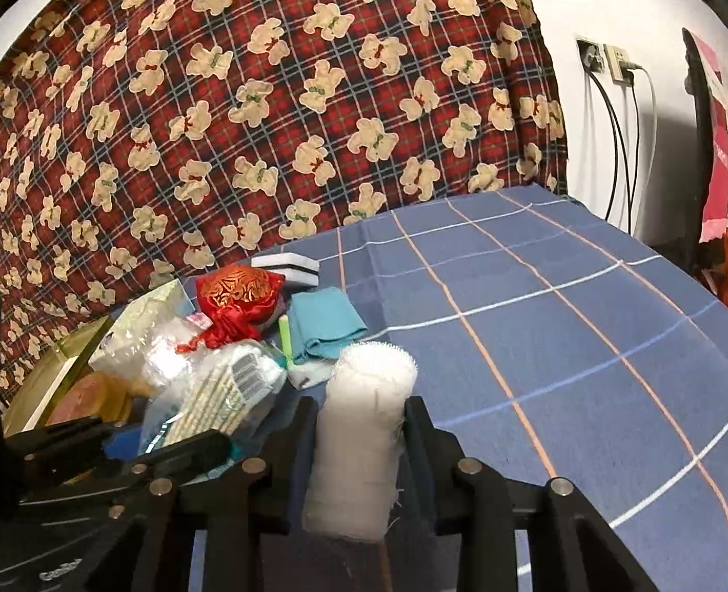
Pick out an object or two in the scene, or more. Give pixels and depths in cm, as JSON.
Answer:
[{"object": "bear-pattern plaid cloth", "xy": [253, 99], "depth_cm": 37.1}, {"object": "white gauze roll", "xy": [363, 433], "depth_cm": 10.2}, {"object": "blue checked tablecloth", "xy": [560, 340], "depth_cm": 18.7}, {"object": "black-and-white sponge", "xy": [286, 266], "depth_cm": 29.5}]

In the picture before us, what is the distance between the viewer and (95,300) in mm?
468

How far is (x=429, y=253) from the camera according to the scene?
1.123 feet

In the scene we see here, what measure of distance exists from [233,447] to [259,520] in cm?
8.2

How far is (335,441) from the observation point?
4.01 inches

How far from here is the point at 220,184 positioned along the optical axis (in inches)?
16.86

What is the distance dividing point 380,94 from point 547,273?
0.340 m

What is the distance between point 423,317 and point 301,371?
0.347ft

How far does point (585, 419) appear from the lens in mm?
133

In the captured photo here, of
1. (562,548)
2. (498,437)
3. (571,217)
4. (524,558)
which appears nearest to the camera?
(562,548)

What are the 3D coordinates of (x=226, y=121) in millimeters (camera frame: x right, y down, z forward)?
(-197, -260, 378)

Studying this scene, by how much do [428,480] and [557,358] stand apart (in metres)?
0.150

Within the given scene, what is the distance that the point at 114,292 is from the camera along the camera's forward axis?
47.1 centimetres

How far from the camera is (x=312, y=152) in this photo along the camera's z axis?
0.436 metres

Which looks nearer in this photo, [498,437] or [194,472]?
[194,472]

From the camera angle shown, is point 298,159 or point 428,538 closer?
point 428,538

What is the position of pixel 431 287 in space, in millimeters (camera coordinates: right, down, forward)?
(62, -9, 283)

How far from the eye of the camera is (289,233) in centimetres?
49.8
